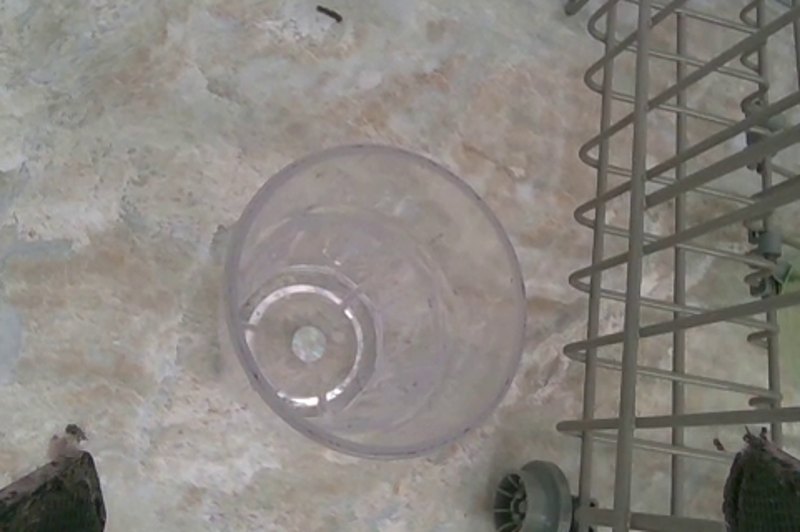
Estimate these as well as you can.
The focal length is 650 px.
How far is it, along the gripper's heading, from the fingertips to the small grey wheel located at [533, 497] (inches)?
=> about 3.9 in
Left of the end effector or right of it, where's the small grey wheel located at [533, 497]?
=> right
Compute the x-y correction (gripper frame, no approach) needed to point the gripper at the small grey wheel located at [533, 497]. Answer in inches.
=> right by 1.7 in / down by 4.4 in
